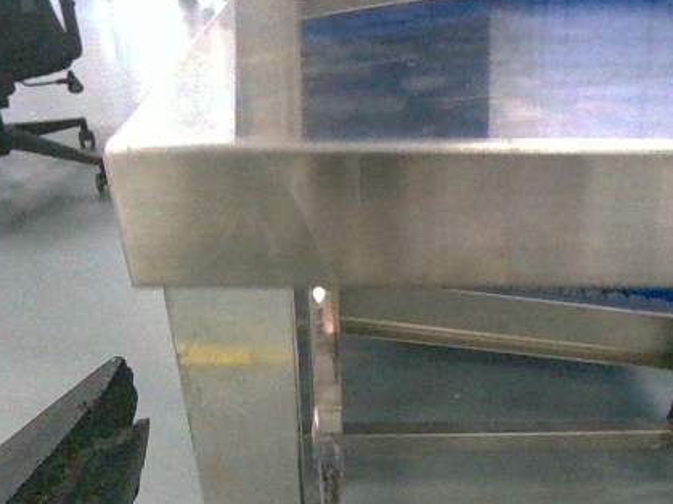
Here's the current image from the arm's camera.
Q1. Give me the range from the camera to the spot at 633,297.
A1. Depth: 994 mm.

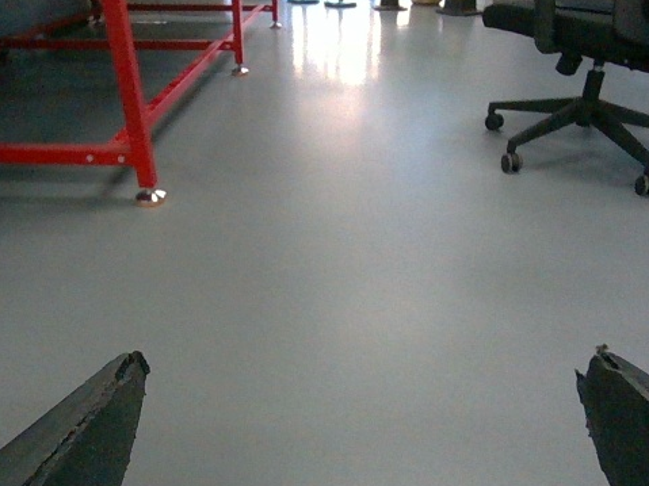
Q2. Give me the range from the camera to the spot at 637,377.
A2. Depth: 89 mm.

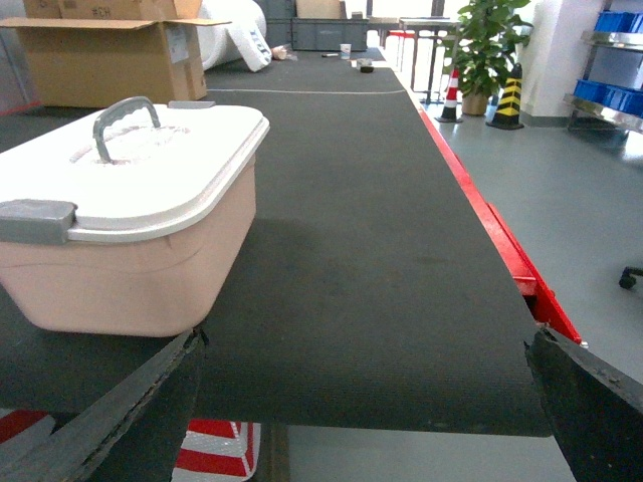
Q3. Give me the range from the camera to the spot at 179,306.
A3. Depth: 376 mm.

